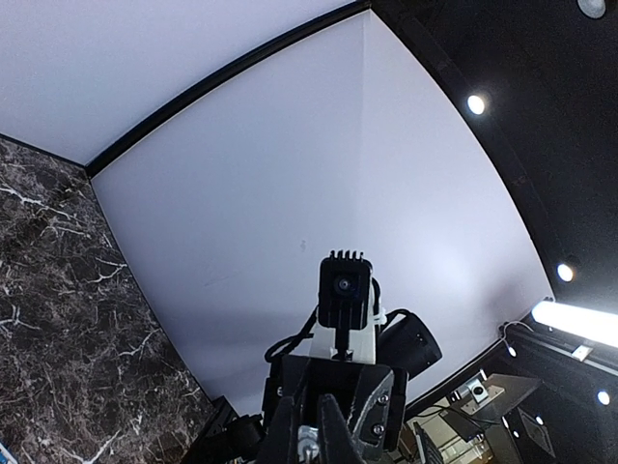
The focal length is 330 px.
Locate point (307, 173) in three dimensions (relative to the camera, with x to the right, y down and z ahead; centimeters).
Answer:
(1.7, -14.6, 80.6)

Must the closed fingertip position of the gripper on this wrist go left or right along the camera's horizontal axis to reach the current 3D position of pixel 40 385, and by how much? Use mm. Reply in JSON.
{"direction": "left", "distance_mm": 349}

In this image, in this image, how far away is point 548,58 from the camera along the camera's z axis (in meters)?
1.524

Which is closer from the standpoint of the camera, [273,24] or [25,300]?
[25,300]

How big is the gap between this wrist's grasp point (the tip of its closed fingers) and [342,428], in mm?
23

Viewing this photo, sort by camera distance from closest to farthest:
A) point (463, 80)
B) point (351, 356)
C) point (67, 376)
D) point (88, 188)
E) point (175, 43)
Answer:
point (351, 356)
point (67, 376)
point (175, 43)
point (88, 188)
point (463, 80)

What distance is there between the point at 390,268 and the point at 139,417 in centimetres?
63.1

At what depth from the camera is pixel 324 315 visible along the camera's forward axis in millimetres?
231

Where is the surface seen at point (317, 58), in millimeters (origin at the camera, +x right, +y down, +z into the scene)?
(45, -478, 824)

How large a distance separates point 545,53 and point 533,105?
416 millimetres

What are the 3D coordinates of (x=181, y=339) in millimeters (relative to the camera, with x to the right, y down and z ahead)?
(-311, 277, 794)

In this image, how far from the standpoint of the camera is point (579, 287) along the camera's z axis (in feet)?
6.407

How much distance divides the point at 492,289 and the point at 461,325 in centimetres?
12.8

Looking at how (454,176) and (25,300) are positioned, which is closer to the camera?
(25,300)

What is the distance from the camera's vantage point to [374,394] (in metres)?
0.172

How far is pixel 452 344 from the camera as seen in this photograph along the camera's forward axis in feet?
2.494

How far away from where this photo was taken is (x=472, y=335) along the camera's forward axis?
75.9cm

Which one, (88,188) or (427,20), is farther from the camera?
(427,20)

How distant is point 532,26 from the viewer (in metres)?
1.511

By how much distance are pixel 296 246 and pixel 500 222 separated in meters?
0.543

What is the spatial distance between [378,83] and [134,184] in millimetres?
715

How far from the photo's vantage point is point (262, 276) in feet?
2.610

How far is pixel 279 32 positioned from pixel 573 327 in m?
0.994

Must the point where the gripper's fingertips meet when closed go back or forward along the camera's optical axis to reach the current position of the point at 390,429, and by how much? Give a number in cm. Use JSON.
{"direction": "forward", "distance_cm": 11.0}

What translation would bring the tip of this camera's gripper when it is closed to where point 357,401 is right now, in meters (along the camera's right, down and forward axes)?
(0.028, 0.037, 0.070)

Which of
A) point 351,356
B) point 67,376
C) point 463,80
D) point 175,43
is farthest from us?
point 463,80

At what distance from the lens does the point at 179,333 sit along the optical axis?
79.5 cm
